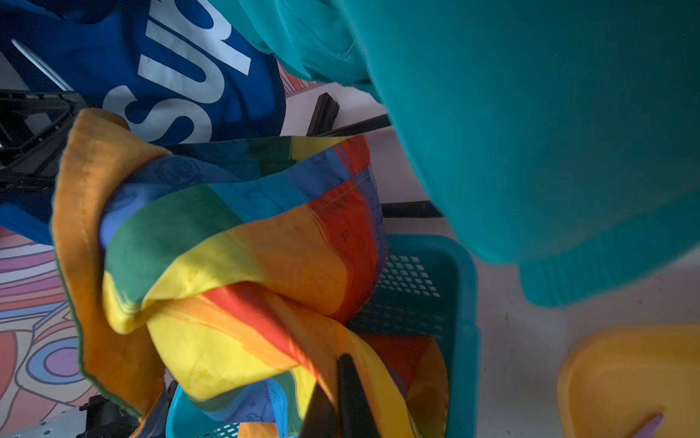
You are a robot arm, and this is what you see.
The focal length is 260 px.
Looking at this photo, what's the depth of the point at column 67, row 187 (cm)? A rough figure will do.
11 cm.
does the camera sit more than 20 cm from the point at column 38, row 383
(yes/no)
Yes.
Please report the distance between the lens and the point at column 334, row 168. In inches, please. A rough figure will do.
7 in.
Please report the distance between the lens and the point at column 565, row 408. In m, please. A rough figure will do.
0.17 m.
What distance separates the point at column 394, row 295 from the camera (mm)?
320 mm.
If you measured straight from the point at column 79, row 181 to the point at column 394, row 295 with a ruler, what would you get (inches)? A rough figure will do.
12 in.
